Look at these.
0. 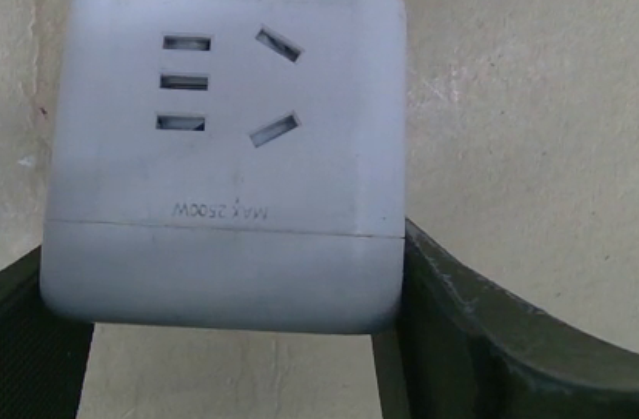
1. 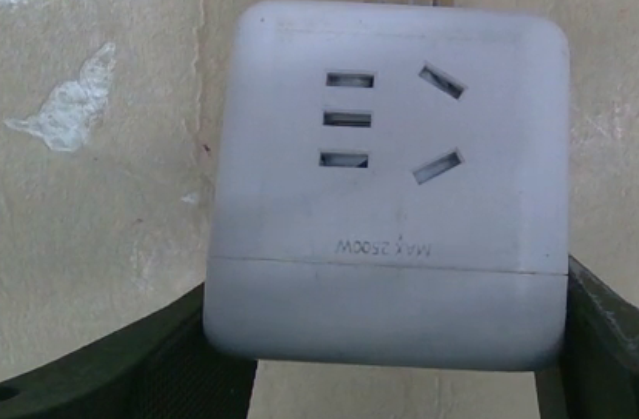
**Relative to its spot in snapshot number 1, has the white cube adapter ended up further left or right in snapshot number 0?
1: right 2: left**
2

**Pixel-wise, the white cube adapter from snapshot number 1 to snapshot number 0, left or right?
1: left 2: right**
1

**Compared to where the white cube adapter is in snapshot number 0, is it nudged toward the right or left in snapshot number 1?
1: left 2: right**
2

